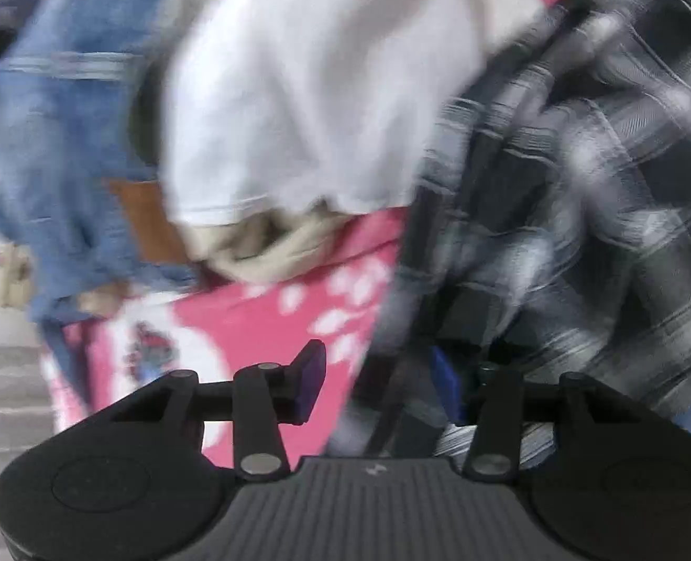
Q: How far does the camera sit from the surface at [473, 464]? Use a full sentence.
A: Seen from the camera, the surface at [473, 464] lies at a depth of 5.8cm.
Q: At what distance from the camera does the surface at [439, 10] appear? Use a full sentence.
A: The camera depth at the surface at [439, 10] is 12.0cm.
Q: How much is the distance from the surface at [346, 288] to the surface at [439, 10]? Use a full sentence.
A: The surface at [346, 288] and the surface at [439, 10] are 13.7cm apart.
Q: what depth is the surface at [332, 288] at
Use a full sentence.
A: Relative to the camera, the surface at [332, 288] sits at a depth of 20.4cm.
